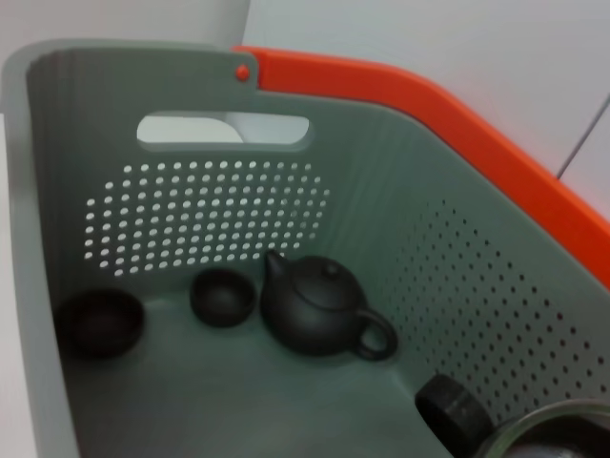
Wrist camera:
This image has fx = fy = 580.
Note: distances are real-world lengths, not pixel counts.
point (585, 377) / point (228, 127) distance	17.6 in
point-to-point distance point (211, 23)–point (579, 355)	18.0 in
measured depth of point (585, 377)	12.0 in
point (211, 23) depth	23.0 in
camera proximity point (228, 127) vs point (579, 355)	point (579, 355)
closest to lens, point (328, 317) or point (559, 45)	point (559, 45)
